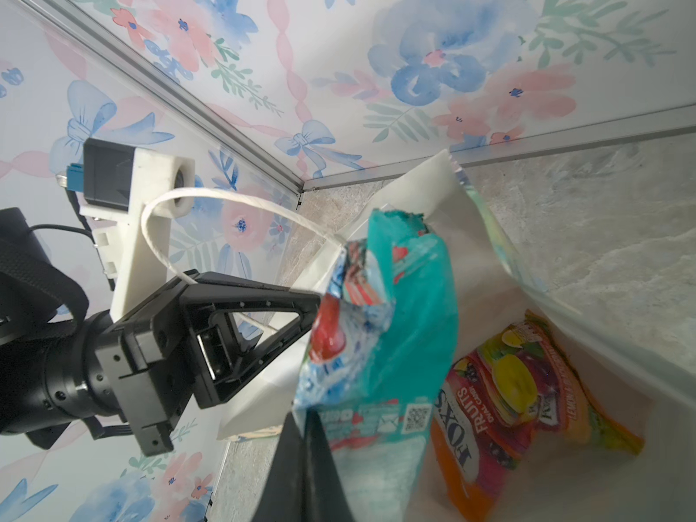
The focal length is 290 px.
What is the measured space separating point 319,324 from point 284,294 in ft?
0.327

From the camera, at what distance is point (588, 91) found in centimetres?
34.6

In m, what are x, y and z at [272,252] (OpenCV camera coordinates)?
(-0.184, -0.019, 0.675)

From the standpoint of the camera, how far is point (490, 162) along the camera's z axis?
427 mm

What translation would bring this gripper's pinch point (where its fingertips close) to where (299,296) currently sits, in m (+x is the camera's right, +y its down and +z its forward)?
(-0.015, -0.031, 0.079)

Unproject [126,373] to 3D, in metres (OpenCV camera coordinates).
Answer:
(-0.101, 0.048, 0.120)

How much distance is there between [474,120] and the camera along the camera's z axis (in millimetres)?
411

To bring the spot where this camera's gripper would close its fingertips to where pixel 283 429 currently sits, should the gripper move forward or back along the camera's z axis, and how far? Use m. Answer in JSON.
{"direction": "back", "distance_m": 0.021}

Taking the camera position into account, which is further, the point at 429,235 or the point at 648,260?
the point at 648,260

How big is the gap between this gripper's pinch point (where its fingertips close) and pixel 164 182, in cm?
12.4

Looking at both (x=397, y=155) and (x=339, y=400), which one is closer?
(x=339, y=400)

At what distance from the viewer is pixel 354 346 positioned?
7.8 cm

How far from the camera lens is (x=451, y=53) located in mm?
336

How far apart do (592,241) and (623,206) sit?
0.128ft

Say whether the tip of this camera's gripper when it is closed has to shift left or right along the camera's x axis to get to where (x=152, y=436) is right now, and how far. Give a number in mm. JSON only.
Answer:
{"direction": "left", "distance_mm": 79}

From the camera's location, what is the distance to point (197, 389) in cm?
15.6

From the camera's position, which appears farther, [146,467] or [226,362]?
[146,467]

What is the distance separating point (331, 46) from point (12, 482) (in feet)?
2.293

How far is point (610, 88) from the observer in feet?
1.116

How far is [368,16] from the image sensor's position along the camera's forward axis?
31.5 centimetres

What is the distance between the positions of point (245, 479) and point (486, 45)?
2.184 feet

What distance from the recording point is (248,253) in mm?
624

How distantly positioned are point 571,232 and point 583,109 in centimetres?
13.4

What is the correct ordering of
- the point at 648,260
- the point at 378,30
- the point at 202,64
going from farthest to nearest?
the point at 202,64, the point at 378,30, the point at 648,260

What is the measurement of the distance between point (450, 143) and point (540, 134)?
0.343ft

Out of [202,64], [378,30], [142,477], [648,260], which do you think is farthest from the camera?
[142,477]

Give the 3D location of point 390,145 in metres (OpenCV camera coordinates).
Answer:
(0.064, -0.176, 0.495)
